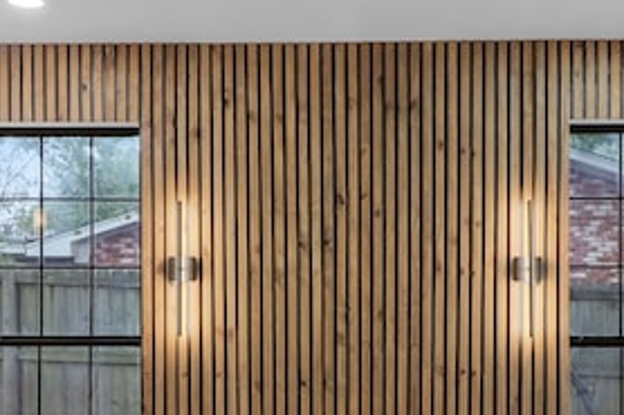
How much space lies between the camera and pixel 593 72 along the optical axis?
17.4 feet

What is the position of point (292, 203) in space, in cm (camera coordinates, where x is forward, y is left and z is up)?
(533, 10, 2)

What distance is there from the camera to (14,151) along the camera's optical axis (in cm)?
562

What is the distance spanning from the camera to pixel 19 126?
218 inches

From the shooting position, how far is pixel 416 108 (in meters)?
5.35

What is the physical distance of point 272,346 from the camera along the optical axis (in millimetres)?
5263

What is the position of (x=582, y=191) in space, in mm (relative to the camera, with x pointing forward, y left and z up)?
(5496, -1571, 89)

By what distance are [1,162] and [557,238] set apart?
3.20 metres

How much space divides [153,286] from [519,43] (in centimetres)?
244

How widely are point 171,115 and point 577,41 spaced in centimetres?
229

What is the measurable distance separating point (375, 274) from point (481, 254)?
1.96ft

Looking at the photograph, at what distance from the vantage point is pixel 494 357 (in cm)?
519

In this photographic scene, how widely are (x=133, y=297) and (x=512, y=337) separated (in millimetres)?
2179

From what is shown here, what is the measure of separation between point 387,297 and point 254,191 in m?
0.94

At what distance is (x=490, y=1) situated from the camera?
4.60m

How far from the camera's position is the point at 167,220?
5.36 m

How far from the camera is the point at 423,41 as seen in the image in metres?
5.36

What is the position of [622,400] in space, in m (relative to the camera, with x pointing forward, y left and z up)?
(5.30, -1.78, -1.10)
